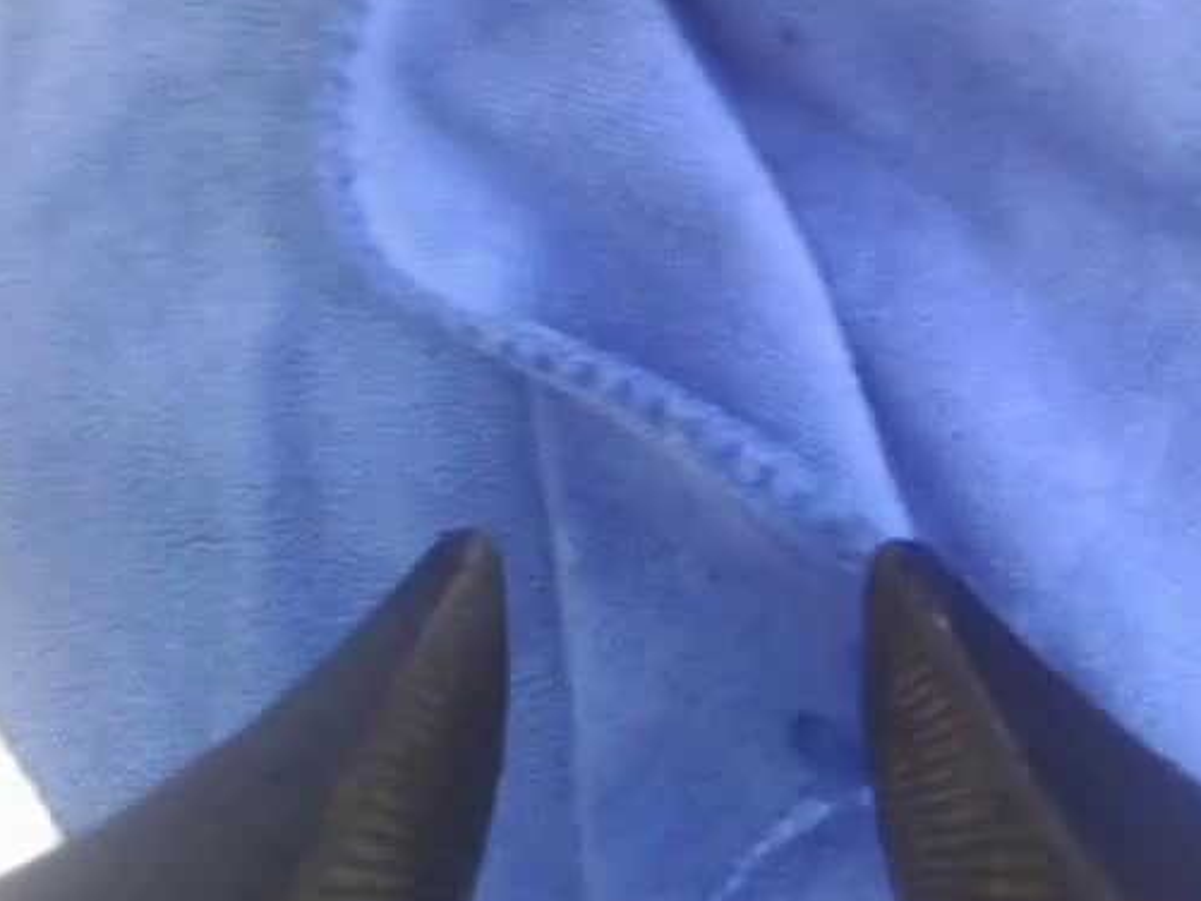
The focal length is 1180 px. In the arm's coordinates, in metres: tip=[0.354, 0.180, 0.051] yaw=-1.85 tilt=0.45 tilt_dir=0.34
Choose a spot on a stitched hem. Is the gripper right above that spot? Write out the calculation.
Stitched hem: at (636, 398)
Going straight down, the gripper lands at: (731, 573)
Error right in the picture: about -0.010 m
Error up in the picture: about 0.021 m
Picture right, in the arm's axes = (cos(yaw), sin(yaw)) = (cos(-1.85), sin(-1.85)) = (-0.276, -0.961)
Picture up, in the arm's axes = (-sin(yaw), cos(yaw)) = (0.961, -0.276)
Move = error right * picture right + error up * picture up = -0.010 * (-0.276, -0.961) + 0.021 * (0.961, -0.276) = (0.023, 0.004) m
Target = tip + move = (0.354, 0.180) + (0.023, 0.004) = (0.377, 0.184) m
Distance to move = sqrt(0.023^2 + 0.004^2) = 0.023 m
Lined up (within 0.02 m)? 0.023 >= 0.02, so no
